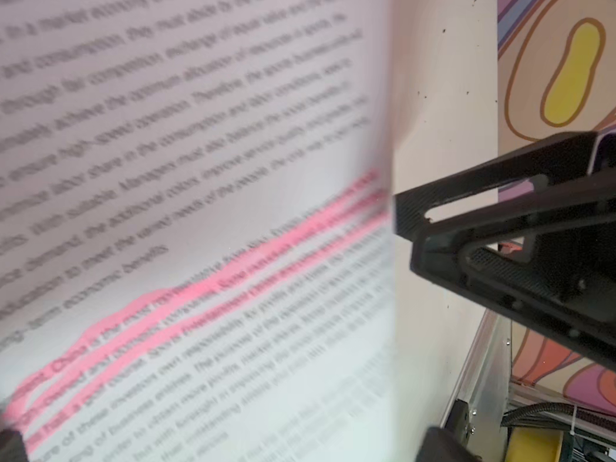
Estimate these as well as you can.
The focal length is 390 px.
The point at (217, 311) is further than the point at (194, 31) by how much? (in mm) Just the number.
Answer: 26
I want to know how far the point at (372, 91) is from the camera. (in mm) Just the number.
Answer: 200
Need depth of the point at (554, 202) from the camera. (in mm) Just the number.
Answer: 133
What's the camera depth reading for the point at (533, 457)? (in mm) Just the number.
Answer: 764
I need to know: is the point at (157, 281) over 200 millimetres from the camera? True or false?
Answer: False.
